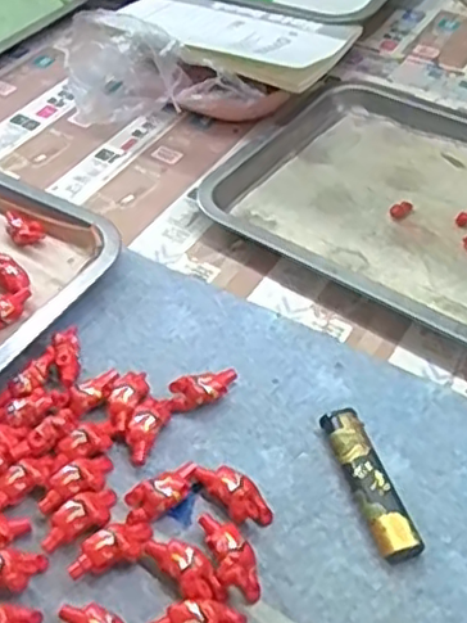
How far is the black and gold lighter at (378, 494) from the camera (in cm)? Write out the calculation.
Opposite edges: (332, 411), (406, 560)
Actual size ≈ 8.4 cm
Apparent size = √((406 − 332)² + (560 − 411)²) = 166 px
Focal length ≈ 770 px
Depth = focal length × actual size / apparent size = 770 × 8.4 / 166 = 39.0 cm
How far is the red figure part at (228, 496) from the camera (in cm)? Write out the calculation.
Opposite edges: (198, 466), (264, 527)
Actual size ≈ 4.5 cm
Apparent size = √((264 − 198)² + (527 − 466)²) = 90 px
Depth = focal length × actual size / apparent size = 770 × 4.5 / 90 = 38.5 cm
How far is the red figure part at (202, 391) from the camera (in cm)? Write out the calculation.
Opposite edges: (167, 390), (236, 379)
Actual size ≈ 4.0 cm
Apparent size = √((236 − 167)² + (390 − 379)²) = 70 px
Depth = focal length × actual size / apparent size = 770 × 4.0 / 70 = 44.0 cm
